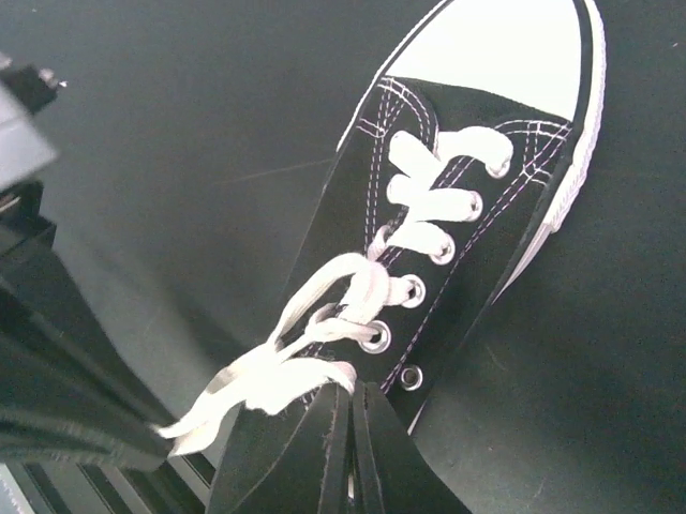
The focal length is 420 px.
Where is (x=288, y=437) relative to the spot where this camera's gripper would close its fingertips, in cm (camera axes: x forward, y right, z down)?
(4.9, -2.0, 2.9)

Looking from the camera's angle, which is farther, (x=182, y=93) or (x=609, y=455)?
(x=182, y=93)

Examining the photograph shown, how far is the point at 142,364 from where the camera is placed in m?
0.225

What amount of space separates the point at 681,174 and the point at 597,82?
49 millimetres

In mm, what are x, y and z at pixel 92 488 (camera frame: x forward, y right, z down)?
(218, -130, 122)

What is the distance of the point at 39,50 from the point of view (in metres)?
0.317

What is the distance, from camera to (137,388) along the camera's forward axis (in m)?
0.138

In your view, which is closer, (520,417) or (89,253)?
(520,417)

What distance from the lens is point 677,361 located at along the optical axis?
0.457 ft

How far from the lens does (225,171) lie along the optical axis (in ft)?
0.743

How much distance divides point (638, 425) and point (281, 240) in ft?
0.521

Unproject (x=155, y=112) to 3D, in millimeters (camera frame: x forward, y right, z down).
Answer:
(255, -112, -89)

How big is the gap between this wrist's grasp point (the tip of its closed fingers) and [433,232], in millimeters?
56

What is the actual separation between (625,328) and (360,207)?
10.4 cm

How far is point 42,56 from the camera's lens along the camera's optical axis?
0.315m

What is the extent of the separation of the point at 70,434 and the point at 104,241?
0.143 m

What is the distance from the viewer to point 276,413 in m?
0.145

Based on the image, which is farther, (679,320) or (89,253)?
(89,253)

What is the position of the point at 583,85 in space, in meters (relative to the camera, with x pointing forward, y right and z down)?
(0.132, 0.078, -0.055)

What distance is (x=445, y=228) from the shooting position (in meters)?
0.126

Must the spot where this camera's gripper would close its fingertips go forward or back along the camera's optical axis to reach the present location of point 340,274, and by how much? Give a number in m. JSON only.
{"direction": "forward", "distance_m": 0.032}

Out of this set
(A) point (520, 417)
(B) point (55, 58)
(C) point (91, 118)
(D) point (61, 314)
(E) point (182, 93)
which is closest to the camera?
(D) point (61, 314)

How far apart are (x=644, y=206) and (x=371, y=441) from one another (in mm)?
145

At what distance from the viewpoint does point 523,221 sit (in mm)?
135

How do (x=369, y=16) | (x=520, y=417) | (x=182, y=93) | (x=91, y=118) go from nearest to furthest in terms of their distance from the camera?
(x=520, y=417)
(x=369, y=16)
(x=182, y=93)
(x=91, y=118)

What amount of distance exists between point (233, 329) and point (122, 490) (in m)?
0.102

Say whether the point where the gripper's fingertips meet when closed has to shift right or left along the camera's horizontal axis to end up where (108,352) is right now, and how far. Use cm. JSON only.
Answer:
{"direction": "left", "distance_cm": 7.7}
